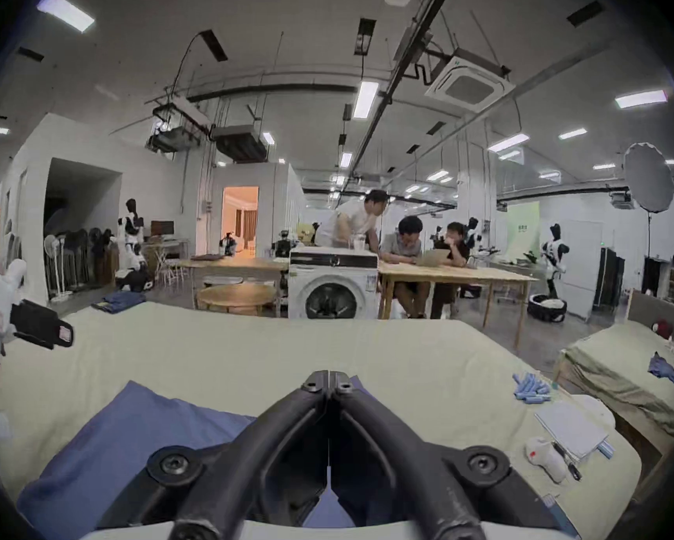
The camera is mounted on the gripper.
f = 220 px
quick q: the spot at x=289, y=128 farther from cam than the spot at x=478, y=306?
yes
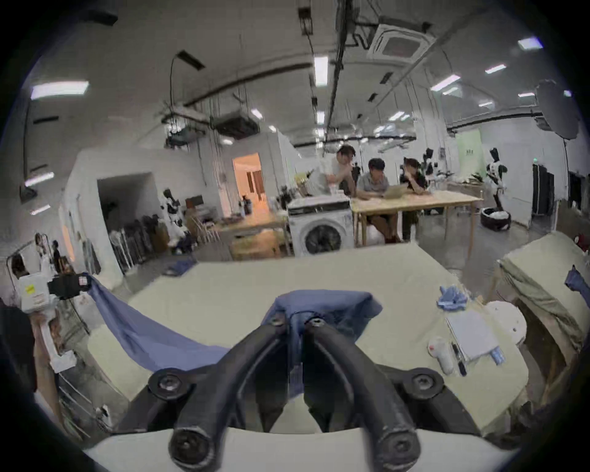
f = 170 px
quick q: the spot at x=286, y=261 farther from cam than the spot at x=366, y=181?
no
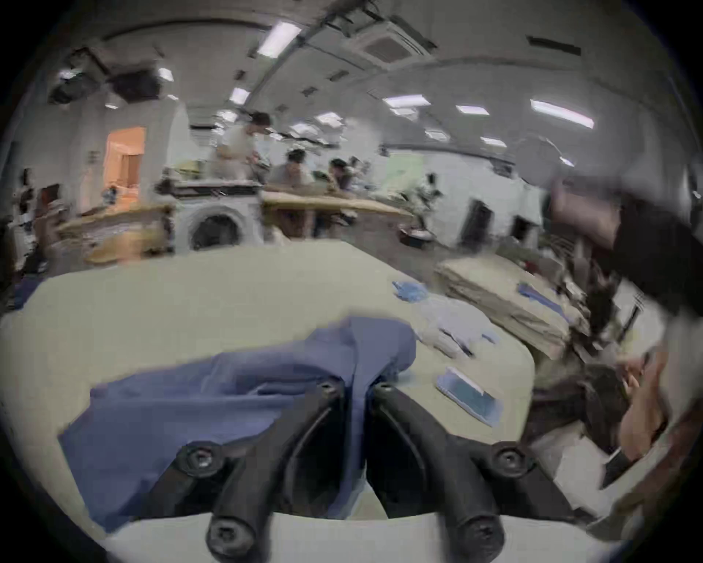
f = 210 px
quick q: the spot at x=196, y=277 farther from cam than the spot at x=276, y=321?
yes
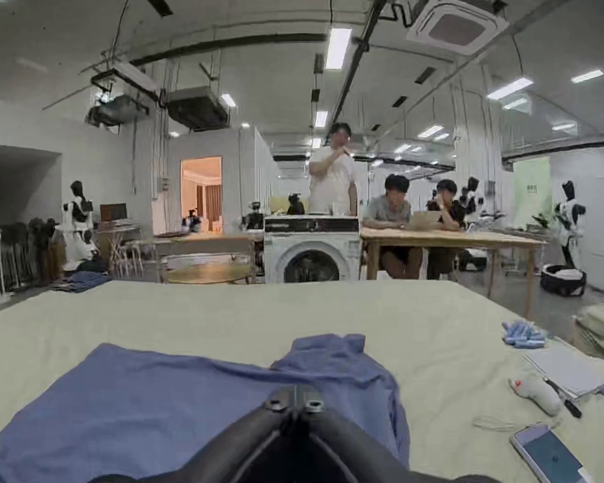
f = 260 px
quick q: the spot at x=392, y=94 farther from cam than the spot at x=467, y=421?
yes
